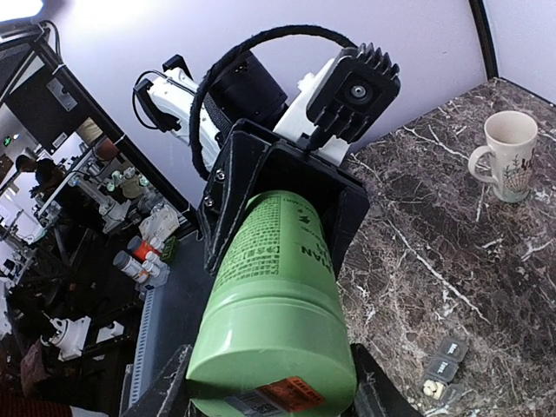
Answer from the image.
The spot at pixel (488, 171) appears at a camera distance of 0.474 metres.
The camera's distance to the spot at pixel (43, 385) comes out to 1.493 metres.
Between the spot at pixel (276, 306) and the spot at pixel (100, 156), the distance is 0.949 metres.
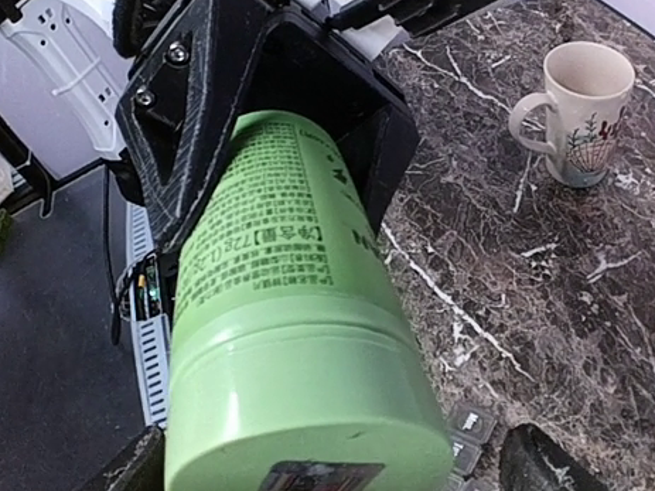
The spot at pixel (251, 372) appears at a camera distance of 0.068 metres.
The camera's distance to the spot at pixel (460, 439) comes out to 0.364 metres.
Between the spot at pixel (95, 54) and the spot at pixel (224, 375), the distance is 0.465 metres.
